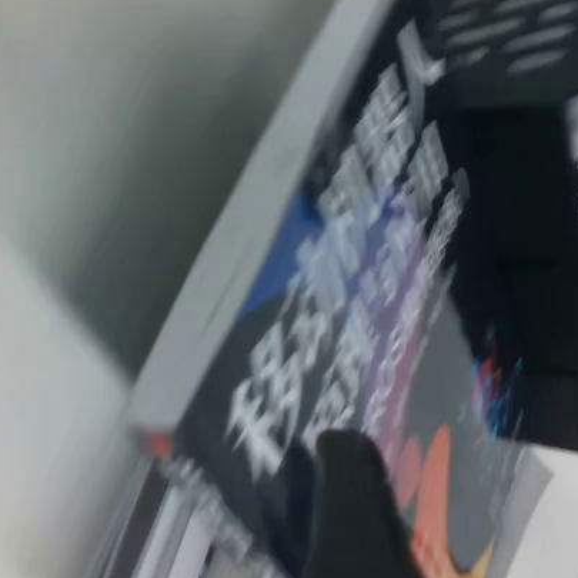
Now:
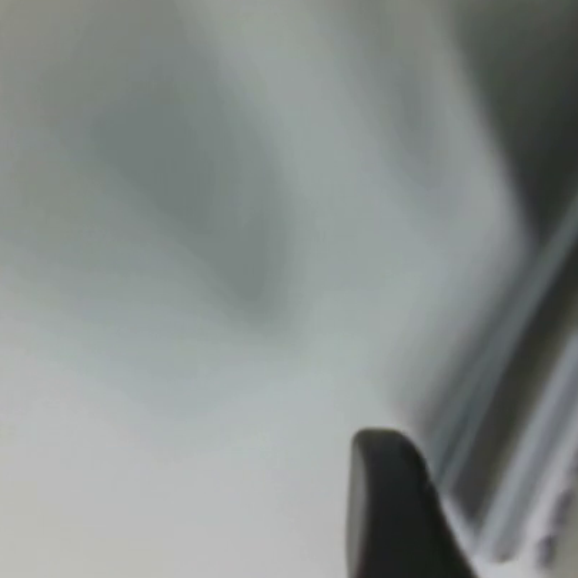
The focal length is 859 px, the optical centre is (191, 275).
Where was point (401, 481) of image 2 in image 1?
on the gripper
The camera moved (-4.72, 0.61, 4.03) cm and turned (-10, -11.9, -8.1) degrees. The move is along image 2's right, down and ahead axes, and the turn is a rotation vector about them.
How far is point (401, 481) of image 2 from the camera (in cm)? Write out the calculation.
Same point in image 1: it moves with the camera, so can't triangulate
Estimated depth ≈ 9.3 cm
